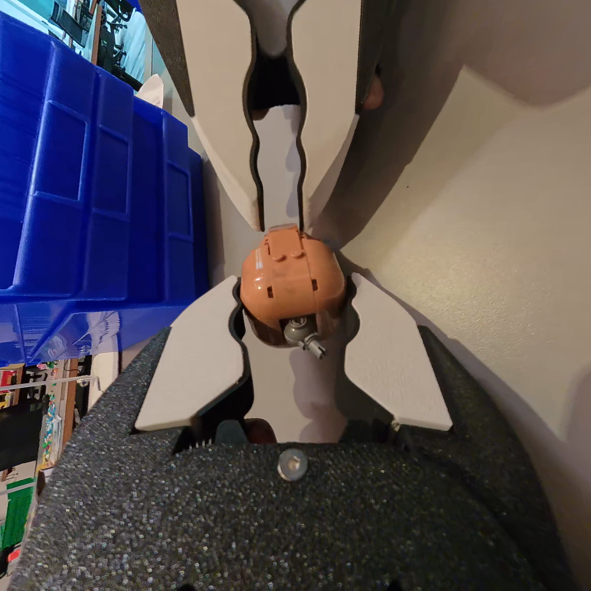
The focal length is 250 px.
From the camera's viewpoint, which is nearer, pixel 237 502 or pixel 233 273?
pixel 237 502

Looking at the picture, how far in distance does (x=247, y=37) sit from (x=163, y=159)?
17.2cm

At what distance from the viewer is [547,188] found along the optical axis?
0.096 meters

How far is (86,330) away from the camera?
0.710 feet

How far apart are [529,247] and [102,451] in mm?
151

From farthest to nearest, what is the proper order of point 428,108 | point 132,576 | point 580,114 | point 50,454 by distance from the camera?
1. point 50,454
2. point 428,108
3. point 580,114
4. point 132,576

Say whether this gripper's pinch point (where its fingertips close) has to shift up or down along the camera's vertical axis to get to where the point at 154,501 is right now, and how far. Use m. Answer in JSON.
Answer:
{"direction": "down", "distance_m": 0.047}

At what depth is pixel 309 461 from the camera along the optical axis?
5.0cm

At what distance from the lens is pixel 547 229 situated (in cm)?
9.5

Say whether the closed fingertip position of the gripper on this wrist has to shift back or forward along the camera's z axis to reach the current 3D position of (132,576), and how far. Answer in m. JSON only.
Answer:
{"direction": "back", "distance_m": 0.107}

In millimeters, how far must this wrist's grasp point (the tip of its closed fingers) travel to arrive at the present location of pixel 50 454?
1908

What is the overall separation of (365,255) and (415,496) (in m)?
0.116

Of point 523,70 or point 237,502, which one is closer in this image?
point 237,502

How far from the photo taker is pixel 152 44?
755 mm

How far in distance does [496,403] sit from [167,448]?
0.384 ft

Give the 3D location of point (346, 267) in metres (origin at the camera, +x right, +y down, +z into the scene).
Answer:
(0.031, -0.017, 0.150)

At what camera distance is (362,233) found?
5.74 inches

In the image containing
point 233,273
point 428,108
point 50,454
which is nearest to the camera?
point 428,108

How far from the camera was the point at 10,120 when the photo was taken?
23.0cm

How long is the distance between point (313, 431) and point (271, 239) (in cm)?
11.7

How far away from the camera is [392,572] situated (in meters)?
0.038

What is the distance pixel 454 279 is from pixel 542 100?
0.254ft

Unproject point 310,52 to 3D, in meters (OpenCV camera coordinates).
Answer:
(0.006, -0.095, 0.097)

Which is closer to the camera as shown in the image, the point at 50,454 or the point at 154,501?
the point at 154,501

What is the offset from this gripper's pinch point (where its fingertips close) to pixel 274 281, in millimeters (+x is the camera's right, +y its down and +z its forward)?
(-8, 4, -45)

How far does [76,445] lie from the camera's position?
0.056 metres

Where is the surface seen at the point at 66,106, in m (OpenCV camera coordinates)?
(-0.164, -0.135, 0.178)
